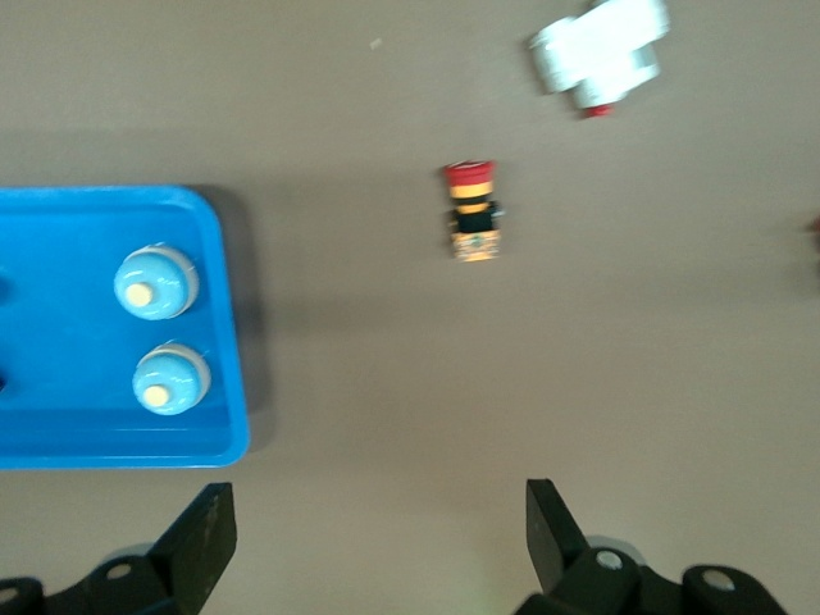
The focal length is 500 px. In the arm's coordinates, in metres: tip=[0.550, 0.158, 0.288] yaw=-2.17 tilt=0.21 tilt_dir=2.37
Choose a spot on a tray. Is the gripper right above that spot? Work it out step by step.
Tray: at (114, 449)
Going straight down, the gripper lands at: (409, 272)
Error right in the image: about -0.287 m
Error up in the image: about -0.170 m
Image right, in the arm's axes = (cos(yaw), sin(yaw)) = (cos(-2.17), sin(-2.17)) = (-0.564, -0.826)
Image up, in the arm's axes = (-sin(yaw), cos(yaw)) = (0.826, -0.564)
Move = error right * image right + error up * image up = -0.287 * (-0.564, -0.826) + (-0.170) * (0.826, -0.564) = (0.021, 0.333) m
New position = tip + move = (0.550, 0.158) + (0.021, 0.333) = (0.571, 0.491) m
Distance to move = sqrt(0.021^2 + 0.333^2) = 0.334 m
Lined up (within 0.02 m)? 0.334 >= 0.02, so no
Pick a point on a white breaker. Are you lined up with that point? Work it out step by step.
White breaker: at (600, 53)
Going straight down, the gripper lands at: (409, 272)
Error right in the image: about 0.139 m
Error up in the image: about 0.169 m
Image right, in the arm's axes = (cos(yaw), sin(yaw)) = (cos(-2.17), sin(-2.17)) = (-0.564, -0.826)
Image up, in the arm's axes = (-sin(yaw), cos(yaw)) = (0.826, -0.564)
Move = error right * image right + error up * image up = 0.139 * (-0.564, -0.826) + 0.169 * (0.826, -0.564) = (0.061, -0.210) m
New position = tip + move = (0.550, 0.158) + (0.061, -0.210) = (0.611, -0.052) m
Distance to move = sqrt(0.061^2 + (-0.210)^2) = 0.219 m
Lined up (within 0.02 m)? 0.219 >= 0.02, so no
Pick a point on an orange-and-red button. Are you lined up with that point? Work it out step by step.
Orange-and-red button: at (473, 212)
Going straight down, the gripper lands at: (409, 272)
Error right in the image: about 0.053 m
Error up in the image: about 0.056 m
Image right, in the arm's axes = (cos(yaw), sin(yaw)) = (cos(-2.17), sin(-2.17)) = (-0.564, -0.826)
Image up, in the arm's axes = (-sin(yaw), cos(yaw)) = (0.826, -0.564)
Move = error right * image right + error up * image up = 0.053 * (-0.564, -0.826) + 0.056 * (0.826, -0.564) = (0.016, -0.075) m
New position = tip + move = (0.550, 0.158) + (0.016, -0.075) = (0.566, 0.083) m
Distance to move = sqrt(0.016^2 + (-0.075)^2) = 0.077 m
Lined up (within 0.02 m)? 0.077 >= 0.02, so no
